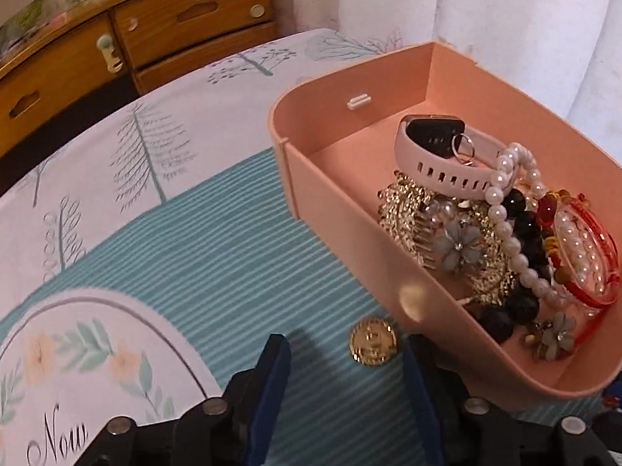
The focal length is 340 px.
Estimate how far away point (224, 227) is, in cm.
16.3
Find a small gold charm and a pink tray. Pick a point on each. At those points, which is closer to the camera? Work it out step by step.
Small gold charm: pixel (372, 337), depth ≈ 12.9 cm
Pink tray: pixel (333, 153), depth ≈ 18.1 cm
Depths: 12.9 < 18.1
Closer: small gold charm
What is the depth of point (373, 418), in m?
0.116
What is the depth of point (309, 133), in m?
0.160
